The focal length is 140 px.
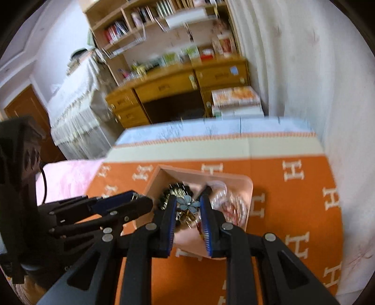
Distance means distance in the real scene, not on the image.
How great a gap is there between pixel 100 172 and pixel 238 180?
0.43 m

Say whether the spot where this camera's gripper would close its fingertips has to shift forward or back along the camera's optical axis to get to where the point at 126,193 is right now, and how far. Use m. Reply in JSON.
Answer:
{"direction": "forward", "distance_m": 0.028}

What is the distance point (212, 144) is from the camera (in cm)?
35.2

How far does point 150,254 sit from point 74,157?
235.7cm

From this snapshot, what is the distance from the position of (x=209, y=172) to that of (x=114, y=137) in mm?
1354

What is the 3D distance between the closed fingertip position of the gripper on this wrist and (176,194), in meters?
0.15

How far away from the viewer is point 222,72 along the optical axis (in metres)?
0.78

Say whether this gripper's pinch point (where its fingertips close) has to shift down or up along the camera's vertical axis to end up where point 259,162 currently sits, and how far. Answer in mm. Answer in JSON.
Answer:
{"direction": "up", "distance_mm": 34}

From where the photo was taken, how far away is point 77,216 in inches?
4.45

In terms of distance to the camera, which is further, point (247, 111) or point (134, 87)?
point (134, 87)

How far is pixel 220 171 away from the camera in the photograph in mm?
291

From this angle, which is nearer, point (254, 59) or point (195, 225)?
point (195, 225)

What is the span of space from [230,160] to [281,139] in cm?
14.5

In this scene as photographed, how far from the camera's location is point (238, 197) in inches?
9.37

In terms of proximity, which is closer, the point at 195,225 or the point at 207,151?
the point at 195,225

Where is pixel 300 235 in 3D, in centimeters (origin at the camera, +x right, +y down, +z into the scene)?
(18.3, 12.0, 15.5)

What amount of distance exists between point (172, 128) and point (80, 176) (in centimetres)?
67.7

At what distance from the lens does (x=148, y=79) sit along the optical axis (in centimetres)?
90.2

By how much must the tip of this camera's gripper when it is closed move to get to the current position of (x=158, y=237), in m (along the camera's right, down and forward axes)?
(-0.018, 0.008, -0.054)

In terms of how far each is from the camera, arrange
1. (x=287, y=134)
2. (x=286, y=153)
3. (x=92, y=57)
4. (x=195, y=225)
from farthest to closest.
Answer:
(x=92, y=57)
(x=287, y=134)
(x=286, y=153)
(x=195, y=225)

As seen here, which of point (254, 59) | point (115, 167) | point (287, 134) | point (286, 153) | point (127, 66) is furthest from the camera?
point (127, 66)

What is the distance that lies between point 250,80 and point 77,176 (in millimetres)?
1288

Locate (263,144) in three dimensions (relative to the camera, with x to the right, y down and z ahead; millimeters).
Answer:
(177, -40, 300)

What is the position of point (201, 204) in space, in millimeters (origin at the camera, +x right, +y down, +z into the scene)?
(11, 34, 113)

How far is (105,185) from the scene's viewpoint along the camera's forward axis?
37.3 cm

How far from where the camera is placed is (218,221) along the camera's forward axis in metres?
0.09

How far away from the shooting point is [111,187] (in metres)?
0.36
